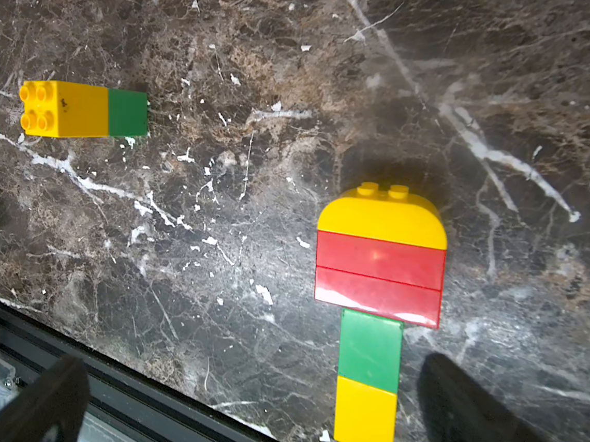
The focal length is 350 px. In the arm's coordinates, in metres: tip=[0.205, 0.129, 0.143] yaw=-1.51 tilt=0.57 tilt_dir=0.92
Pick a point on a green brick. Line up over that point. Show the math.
Green brick: pixel (370, 335)
Spot straight below the gripper: (339, 256)
Error right in the picture ≈ 0.017 m
Error up in the picture ≈ -0.038 m
Picture right, in the arm's axes = (cos(yaw), sin(yaw)) = (cos(-1.51), sin(-1.51)) = (0.061, -0.998)
Picture up, in the arm's axes = (-sin(yaw), cos(yaw)) = (0.998, 0.061)
Move = error right × picture right + error up × picture up = 0.017 × (0.061, -0.998) + (-0.038) × (0.998, 0.061) = (-0.037, -0.019) m
Target = tip + move = (0.205, 0.129) + (-0.037, -0.019) = (0.168, 0.110) m
Distance to move = √((-0.037)² + (-0.019)²) = 0.042 m
Lined up before moving (within 0.02 m)? 0.042 ≥ 0.02, so no
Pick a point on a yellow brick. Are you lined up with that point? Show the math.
Yellow brick: pixel (366, 406)
Spot straight below the gripper: (339, 256)
Error right in the picture ≈ 0.016 m
Error up in the picture ≈ -0.077 m
Picture right, in the arm's axes = (cos(yaw), sin(yaw)) = (cos(-1.51), sin(-1.51)) = (0.061, -0.998)
Picture up, in the arm's axes = (-sin(yaw), cos(yaw)) = (0.998, 0.061)
Move = error right × picture right + error up × picture up = 0.016 × (0.061, -0.998) + (-0.077) × (0.998, 0.061) = (-0.076, -0.021) m
Target = tip + move = (0.205, 0.129) + (-0.076, -0.021) = (0.129, 0.108) m
Distance to move = √((-0.076)² + (-0.021)²) = 0.079 m
Lined up (within 0.02 m)? 0.079 ≥ 0.02, so no
